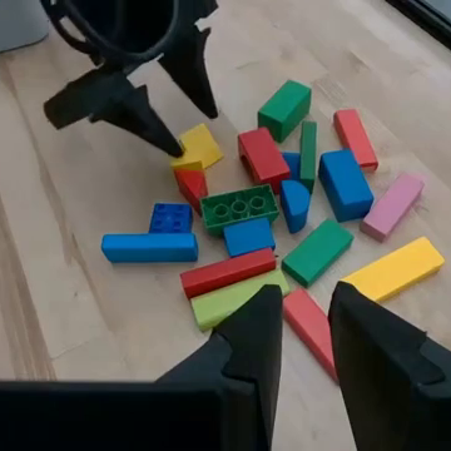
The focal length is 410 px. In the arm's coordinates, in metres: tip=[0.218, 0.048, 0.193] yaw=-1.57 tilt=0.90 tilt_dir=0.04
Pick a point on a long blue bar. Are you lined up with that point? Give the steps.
Long blue bar: at (147, 248)
Going straight down, the gripper lands at: (301, 403)
Gap right in the picture: about -0.123 m
Gap up in the picture: about 0.114 m
Picture right, in the arm's axes = (cos(yaw), sin(yaw)) = (cos(-1.57), sin(-1.57)) = (0.001, -1.000)
Picture up, in the arm's axes = (-sin(yaw), cos(yaw)) = (1.000, 0.001)
Move = gap right * picture right + gap up * picture up = -0.123 * (0.001, -1.000) + 0.114 * (1.000, 0.001) = (0.114, 0.123) m
Target = tip + move = (0.218, 0.048) + (0.114, 0.123) = (0.332, 0.171) m
Distance to move = sqrt(0.114^2 + 0.123^2) = 0.168 m
Lined up (within 0.02 m)? 0.168 >= 0.02, so no
